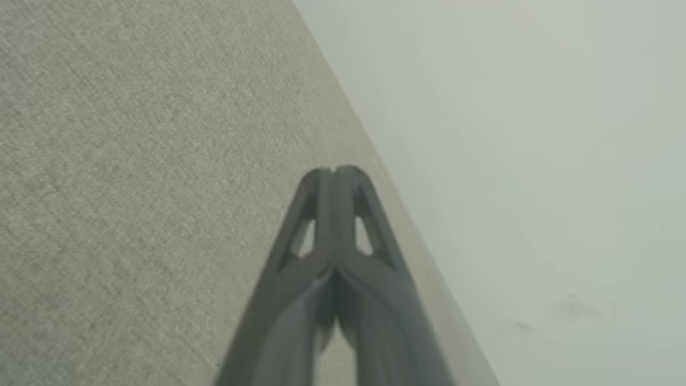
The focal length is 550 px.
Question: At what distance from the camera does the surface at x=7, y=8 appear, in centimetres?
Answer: 17.6 centimetres

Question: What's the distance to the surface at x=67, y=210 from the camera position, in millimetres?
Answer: 181 millimetres

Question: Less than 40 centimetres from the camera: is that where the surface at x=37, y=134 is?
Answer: Yes

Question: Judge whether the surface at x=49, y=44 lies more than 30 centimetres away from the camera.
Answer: No

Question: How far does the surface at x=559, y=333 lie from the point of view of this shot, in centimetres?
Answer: 94.3 centimetres

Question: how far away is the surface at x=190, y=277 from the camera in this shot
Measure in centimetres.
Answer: 22.2 centimetres

